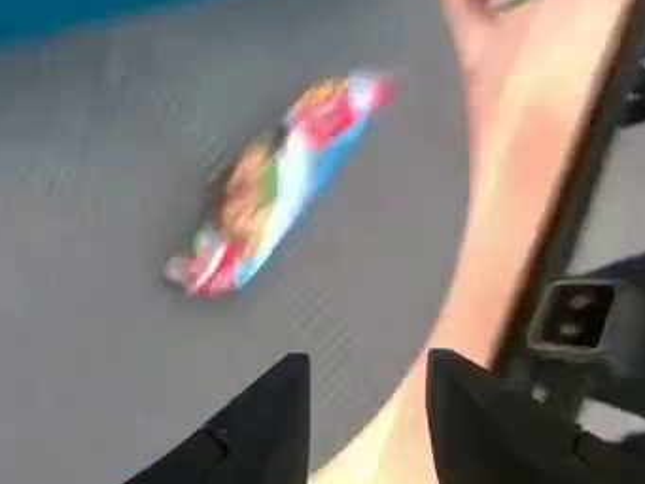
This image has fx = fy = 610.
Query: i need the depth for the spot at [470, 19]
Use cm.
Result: Looks like 38.2 centimeters.
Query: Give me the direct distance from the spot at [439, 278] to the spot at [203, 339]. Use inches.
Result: The distance is about 5.6 inches.
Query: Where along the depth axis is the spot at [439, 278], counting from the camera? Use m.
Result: It's 0.340 meters away.
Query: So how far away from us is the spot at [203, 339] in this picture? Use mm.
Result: The depth is 261 millimeters.
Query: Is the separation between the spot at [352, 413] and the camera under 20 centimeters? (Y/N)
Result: N
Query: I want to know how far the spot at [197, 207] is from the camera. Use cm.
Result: The camera is 26.8 centimeters from the spot at [197, 207].
